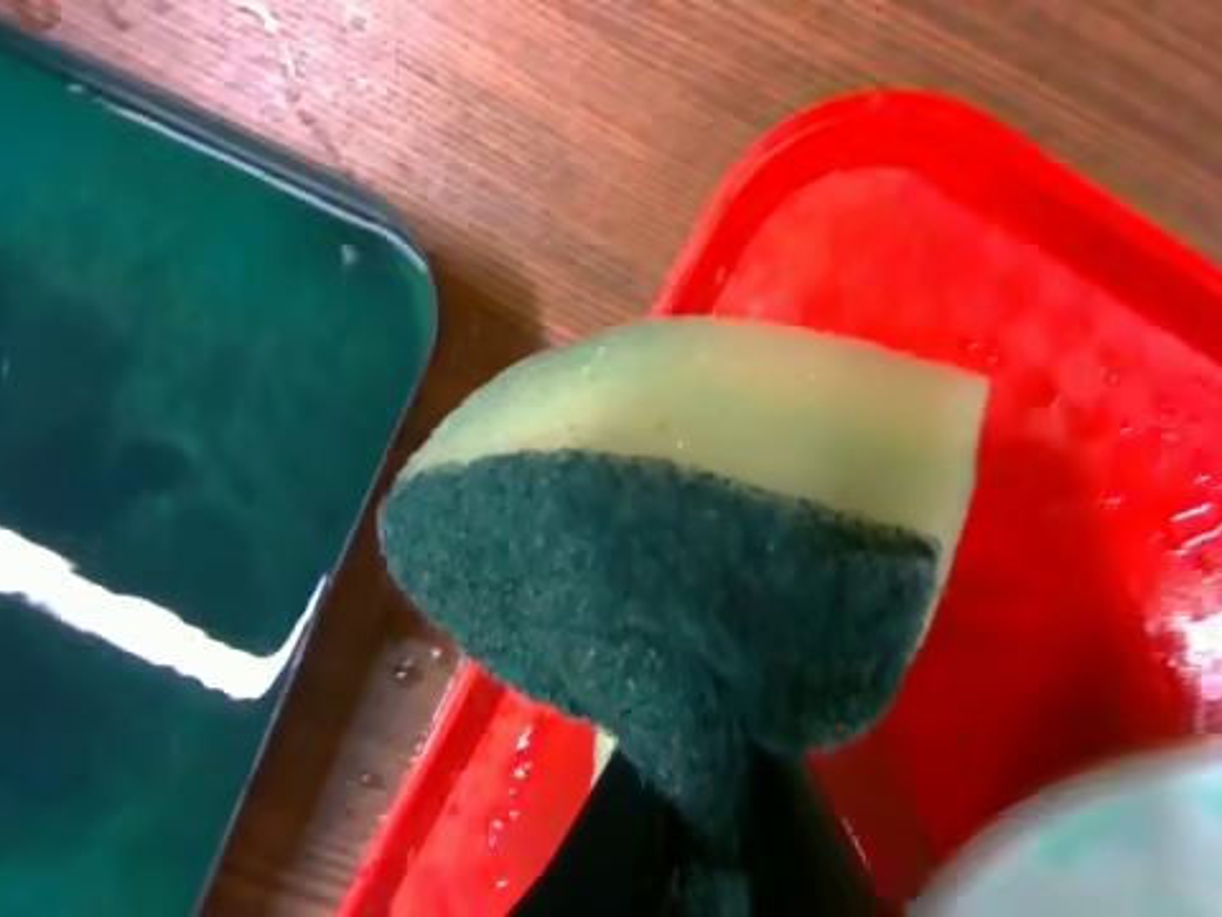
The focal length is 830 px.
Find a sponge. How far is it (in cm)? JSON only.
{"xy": [670, 520], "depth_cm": 7.5}
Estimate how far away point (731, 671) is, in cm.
7.7
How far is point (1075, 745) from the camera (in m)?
0.24
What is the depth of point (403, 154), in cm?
19.4
